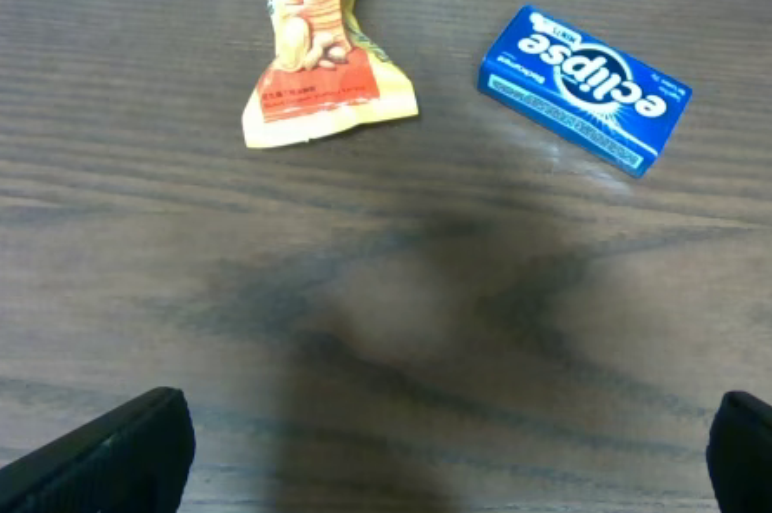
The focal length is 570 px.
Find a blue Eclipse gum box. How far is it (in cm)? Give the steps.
Position in the image: (568, 80)
Opposite edges: (496, 40), (671, 136)
Size in the image = √((671 − 496)² + (136 − 40)²) = 200 px
True size ≈ 7.6 cm
Depth = focal length × true size / size in the image = 570 × 7.6 / 200 = 21.7 cm
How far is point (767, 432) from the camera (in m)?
0.079
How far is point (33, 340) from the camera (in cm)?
19.2
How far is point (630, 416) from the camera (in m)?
0.191
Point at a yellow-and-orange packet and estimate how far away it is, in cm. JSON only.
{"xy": [332, 87], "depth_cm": 21.0}
